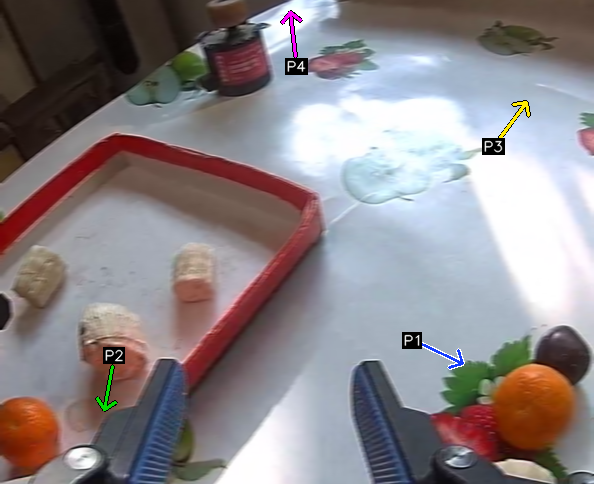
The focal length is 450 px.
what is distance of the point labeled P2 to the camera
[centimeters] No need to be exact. 20
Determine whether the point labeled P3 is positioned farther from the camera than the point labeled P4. no
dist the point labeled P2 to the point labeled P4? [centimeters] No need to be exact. 51
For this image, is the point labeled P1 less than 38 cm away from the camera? yes
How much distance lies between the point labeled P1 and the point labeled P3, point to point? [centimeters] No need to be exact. 25
